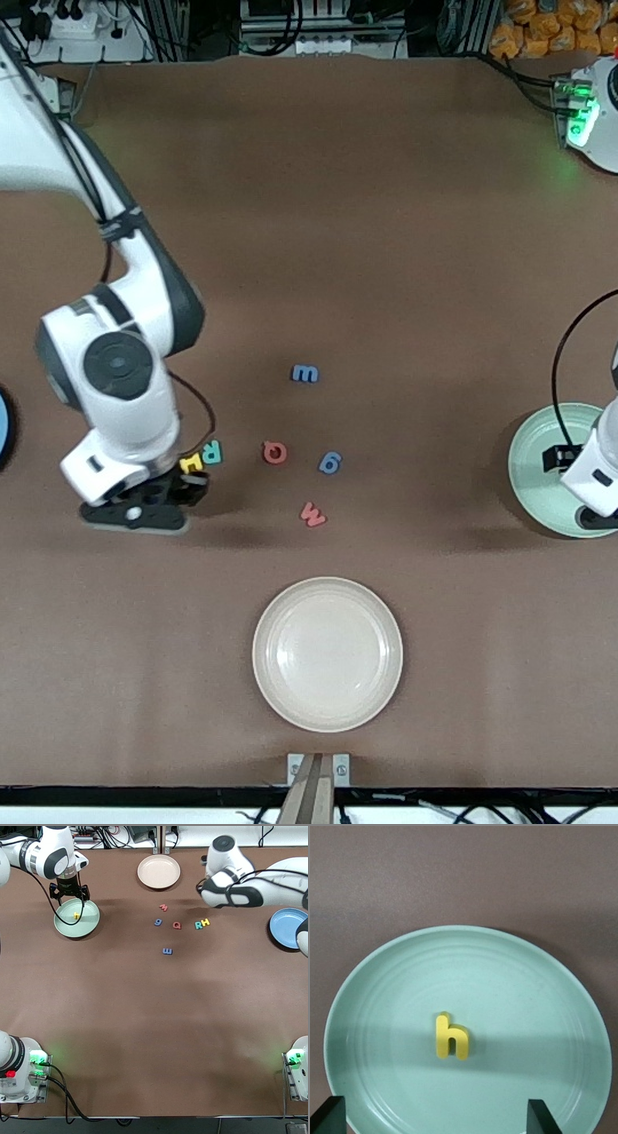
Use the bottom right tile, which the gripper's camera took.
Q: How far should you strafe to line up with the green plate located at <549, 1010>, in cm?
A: right: 7.4
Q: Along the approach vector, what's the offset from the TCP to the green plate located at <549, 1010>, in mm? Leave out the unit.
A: 54
